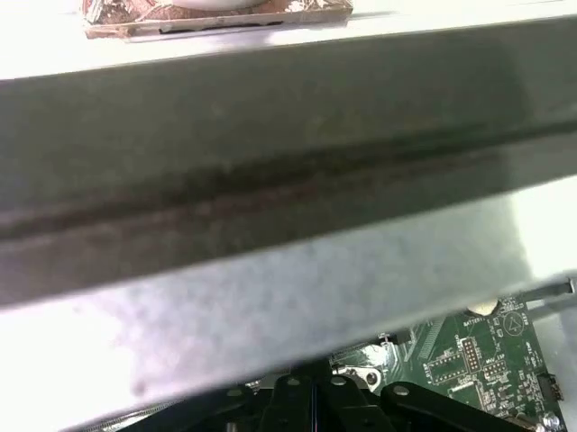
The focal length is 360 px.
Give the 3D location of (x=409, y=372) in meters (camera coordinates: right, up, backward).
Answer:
(0.060, -0.074, -0.174)

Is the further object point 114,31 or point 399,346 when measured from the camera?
point 114,31

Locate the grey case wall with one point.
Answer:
(270,181)

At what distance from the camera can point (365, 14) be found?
0.230m

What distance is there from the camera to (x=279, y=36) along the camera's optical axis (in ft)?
0.715

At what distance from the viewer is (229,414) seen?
97 millimetres

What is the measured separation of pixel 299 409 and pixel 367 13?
0.773 ft

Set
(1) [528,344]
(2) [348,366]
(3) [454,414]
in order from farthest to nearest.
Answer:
(1) [528,344] > (2) [348,366] > (3) [454,414]

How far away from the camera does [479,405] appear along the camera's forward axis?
0.585 feet

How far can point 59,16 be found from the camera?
0.195 meters

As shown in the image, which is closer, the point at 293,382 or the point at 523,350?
the point at 293,382

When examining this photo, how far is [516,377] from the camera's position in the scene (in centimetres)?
18.4

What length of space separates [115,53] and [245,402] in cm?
19.6

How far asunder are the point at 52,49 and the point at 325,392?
221 mm

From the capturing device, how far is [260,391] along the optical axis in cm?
10.7

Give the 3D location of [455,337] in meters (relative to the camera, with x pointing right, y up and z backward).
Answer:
(0.086, -0.060, -0.182)

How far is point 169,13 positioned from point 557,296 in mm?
282

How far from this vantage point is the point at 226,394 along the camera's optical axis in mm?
103
